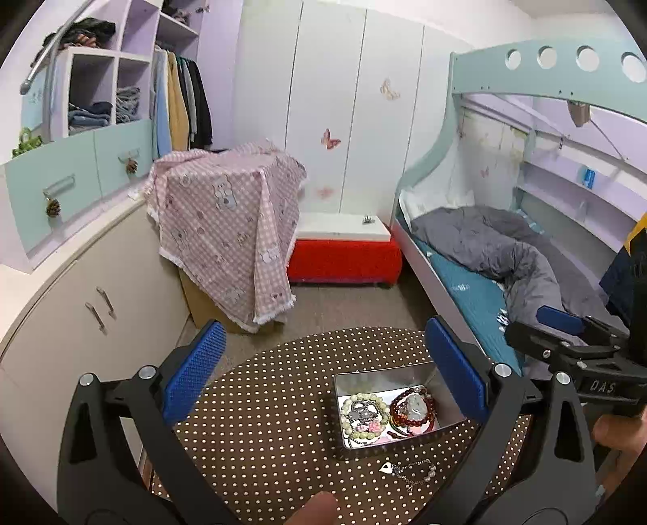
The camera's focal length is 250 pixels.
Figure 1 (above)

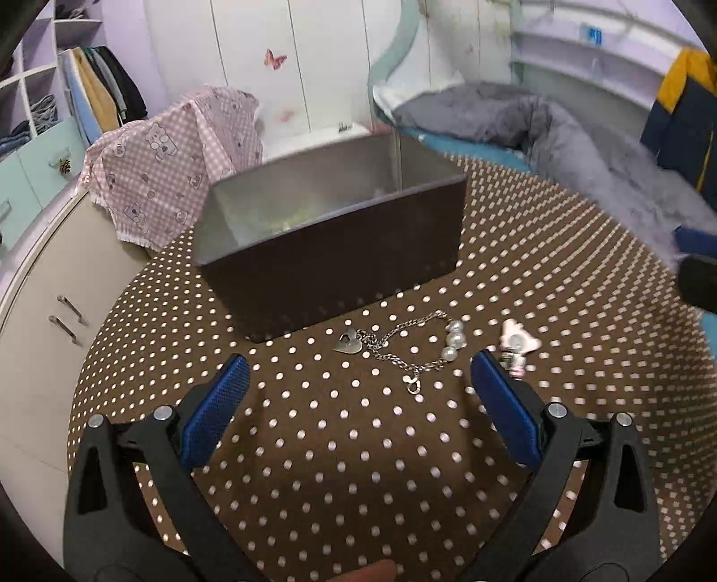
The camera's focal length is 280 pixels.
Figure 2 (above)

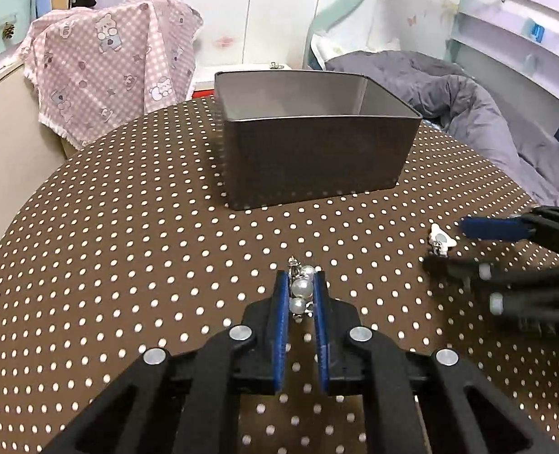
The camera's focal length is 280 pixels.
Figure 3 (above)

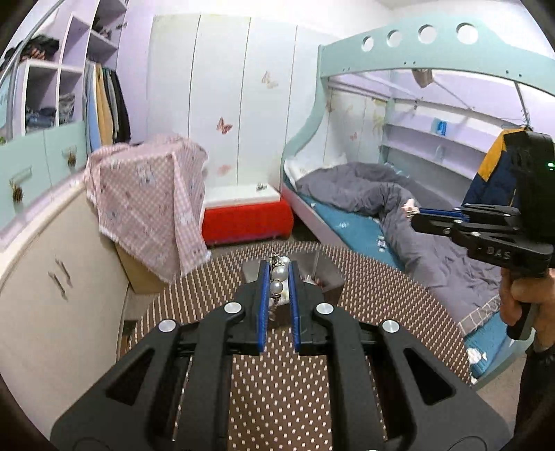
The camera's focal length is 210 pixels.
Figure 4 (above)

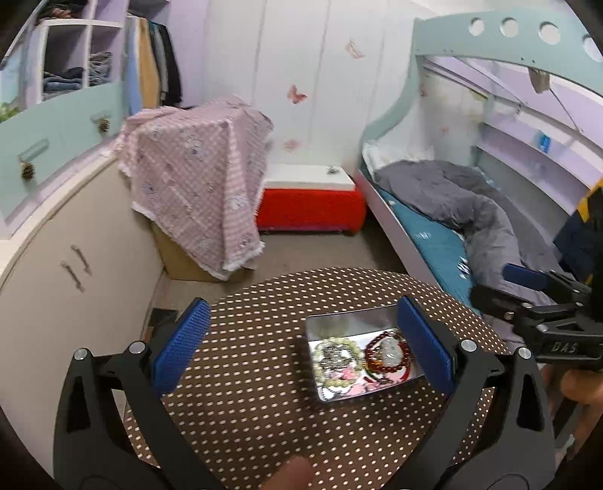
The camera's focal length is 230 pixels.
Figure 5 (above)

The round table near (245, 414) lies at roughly 186 mm from the camera.
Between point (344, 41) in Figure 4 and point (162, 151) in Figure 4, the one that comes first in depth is point (162, 151) in Figure 4.
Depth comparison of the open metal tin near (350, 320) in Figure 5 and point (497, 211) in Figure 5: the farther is point (497, 211) in Figure 5.
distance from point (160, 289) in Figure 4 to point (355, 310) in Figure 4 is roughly 1160 mm
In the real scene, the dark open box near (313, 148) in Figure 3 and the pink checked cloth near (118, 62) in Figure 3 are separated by 853 mm, point to point.
